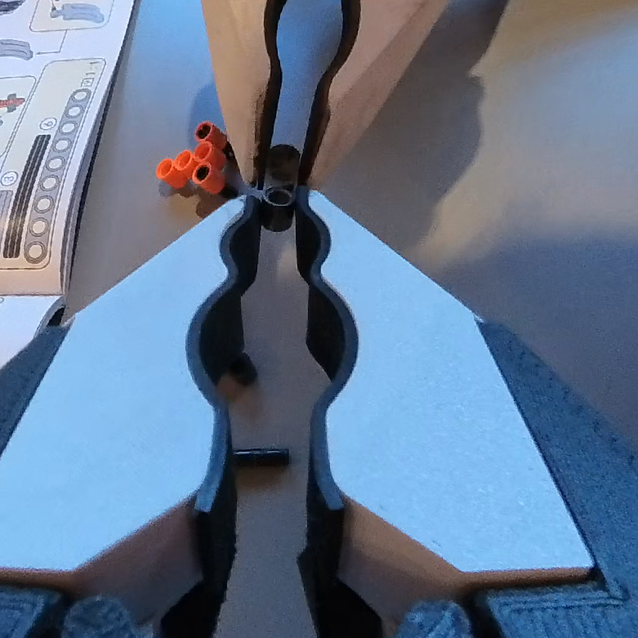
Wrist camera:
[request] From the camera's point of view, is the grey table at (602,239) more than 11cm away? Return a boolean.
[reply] true
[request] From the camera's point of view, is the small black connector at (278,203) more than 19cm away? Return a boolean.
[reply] false
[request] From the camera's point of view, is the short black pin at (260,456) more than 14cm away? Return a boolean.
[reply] true
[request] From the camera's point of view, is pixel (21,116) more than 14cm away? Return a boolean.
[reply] true
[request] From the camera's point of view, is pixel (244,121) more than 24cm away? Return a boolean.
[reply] false
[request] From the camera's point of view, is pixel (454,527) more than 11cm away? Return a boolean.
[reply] false
